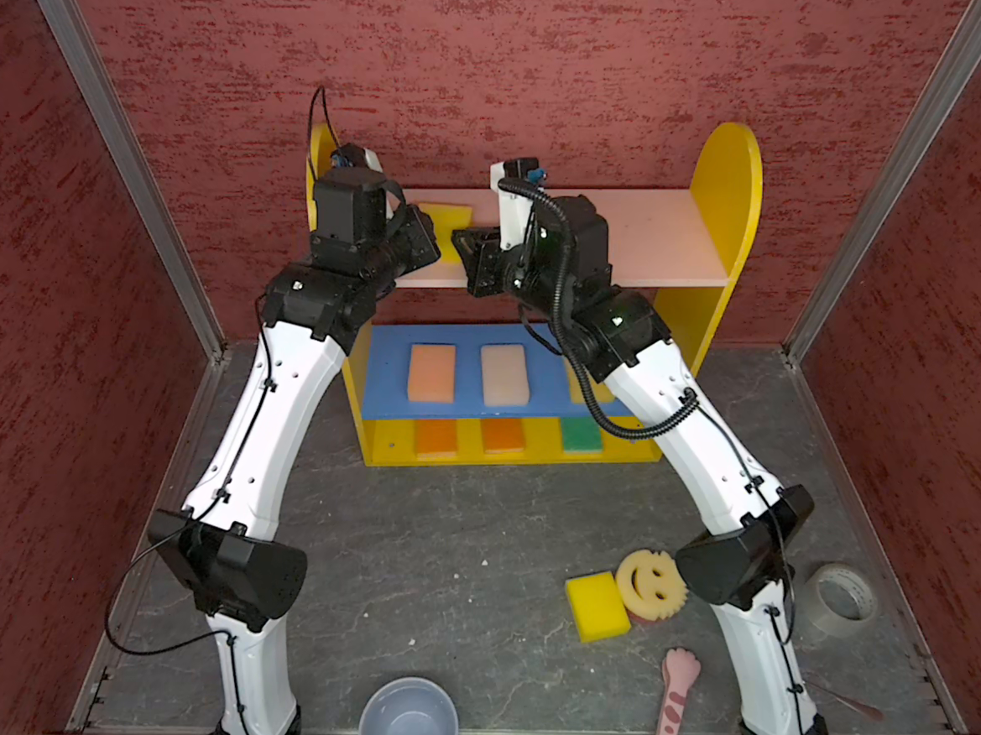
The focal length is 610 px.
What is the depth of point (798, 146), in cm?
94.8
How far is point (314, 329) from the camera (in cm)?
52.1
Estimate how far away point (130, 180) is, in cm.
96.5
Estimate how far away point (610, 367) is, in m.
0.57
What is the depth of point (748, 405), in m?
1.15
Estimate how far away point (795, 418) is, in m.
1.14
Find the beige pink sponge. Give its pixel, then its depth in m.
(506, 381), 0.975 m
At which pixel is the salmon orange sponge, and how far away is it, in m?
(433, 368), 0.972 m
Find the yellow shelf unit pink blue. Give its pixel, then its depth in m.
(422, 393), 0.947 m
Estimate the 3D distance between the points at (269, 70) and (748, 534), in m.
0.86
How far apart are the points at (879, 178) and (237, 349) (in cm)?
119.7
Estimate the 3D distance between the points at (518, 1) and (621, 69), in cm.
17.0
